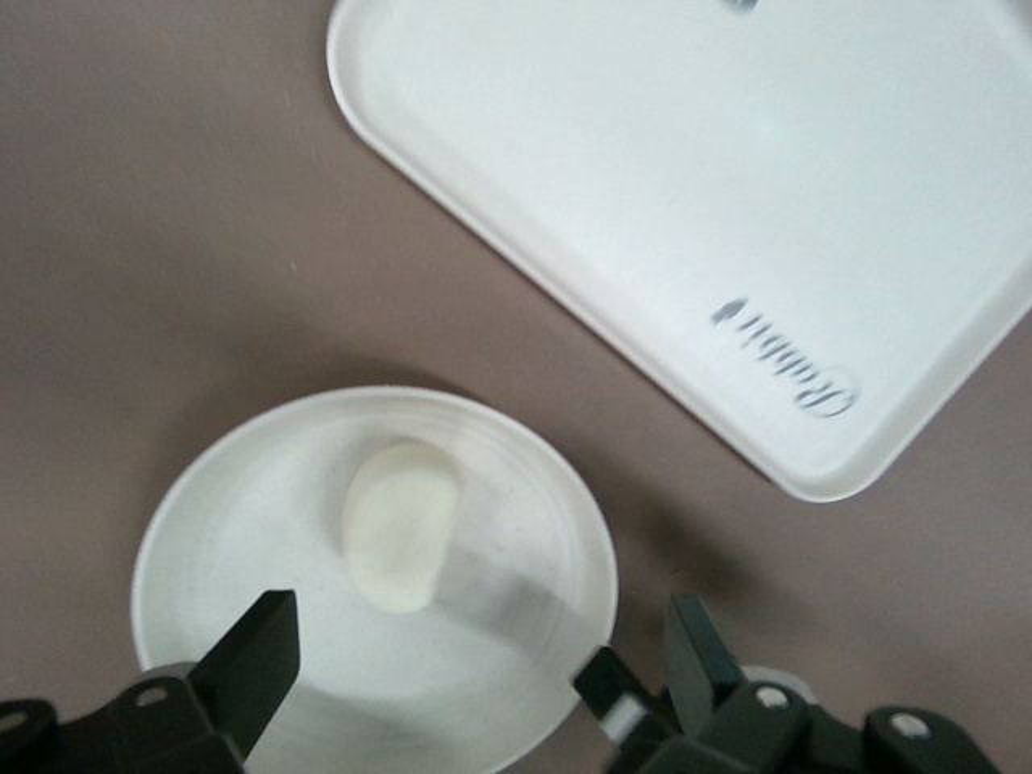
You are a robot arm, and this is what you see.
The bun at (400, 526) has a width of 4.8 centimetres.
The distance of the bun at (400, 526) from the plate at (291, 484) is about 4.8 centimetres.
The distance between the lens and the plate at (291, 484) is 25.3 centimetres.
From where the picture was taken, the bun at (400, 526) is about 26.0 centimetres away.
